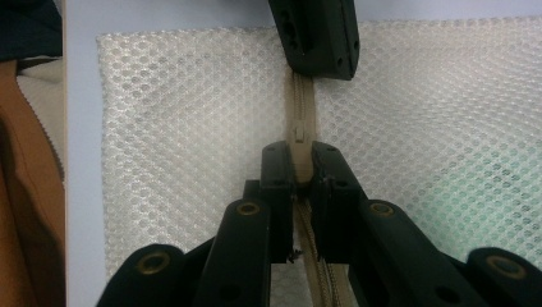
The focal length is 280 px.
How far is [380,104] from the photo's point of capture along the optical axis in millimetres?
125

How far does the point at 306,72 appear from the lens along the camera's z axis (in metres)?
0.113

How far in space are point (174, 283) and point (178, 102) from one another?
8.0 centimetres

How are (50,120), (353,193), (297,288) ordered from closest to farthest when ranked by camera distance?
(353,193), (297,288), (50,120)

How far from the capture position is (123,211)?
0.107 metres

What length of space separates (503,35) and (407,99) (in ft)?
0.195

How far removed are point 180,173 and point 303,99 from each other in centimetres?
5.9

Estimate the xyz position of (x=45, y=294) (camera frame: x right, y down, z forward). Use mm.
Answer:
(-133, 84, 163)

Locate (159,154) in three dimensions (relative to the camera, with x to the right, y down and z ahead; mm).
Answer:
(-45, 0, 112)

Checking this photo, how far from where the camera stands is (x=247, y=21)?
4.96 inches

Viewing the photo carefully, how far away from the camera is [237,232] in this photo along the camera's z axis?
6.1 centimetres

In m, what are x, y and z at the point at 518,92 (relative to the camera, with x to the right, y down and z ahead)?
(0.115, -0.028, 0.128)

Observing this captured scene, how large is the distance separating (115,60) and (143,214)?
0.063 metres

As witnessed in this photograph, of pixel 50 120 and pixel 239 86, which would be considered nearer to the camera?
pixel 239 86

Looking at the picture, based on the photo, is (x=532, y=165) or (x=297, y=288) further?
(x=532, y=165)

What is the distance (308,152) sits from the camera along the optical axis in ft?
0.318

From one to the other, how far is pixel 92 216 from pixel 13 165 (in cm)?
10.0

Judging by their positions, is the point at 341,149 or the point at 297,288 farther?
the point at 341,149

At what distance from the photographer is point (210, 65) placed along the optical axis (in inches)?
4.62

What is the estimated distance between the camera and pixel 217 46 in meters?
0.118

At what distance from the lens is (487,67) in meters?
0.130

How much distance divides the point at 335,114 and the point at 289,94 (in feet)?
0.072

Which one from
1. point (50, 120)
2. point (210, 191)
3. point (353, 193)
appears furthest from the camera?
point (50, 120)
